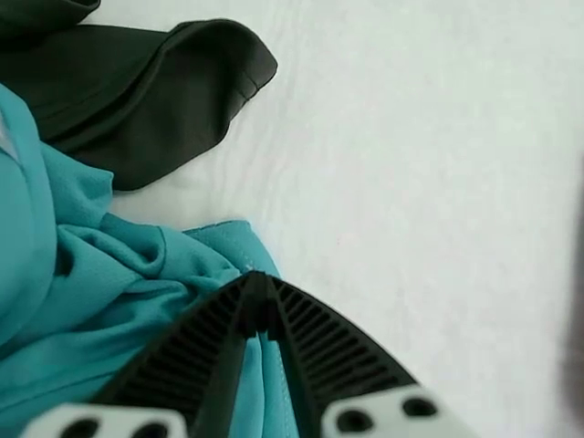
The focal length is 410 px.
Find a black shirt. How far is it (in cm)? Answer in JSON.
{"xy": [137, 82], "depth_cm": 15.2}
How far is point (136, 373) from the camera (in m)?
0.085
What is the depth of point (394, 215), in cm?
16.9
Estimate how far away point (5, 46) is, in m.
0.160
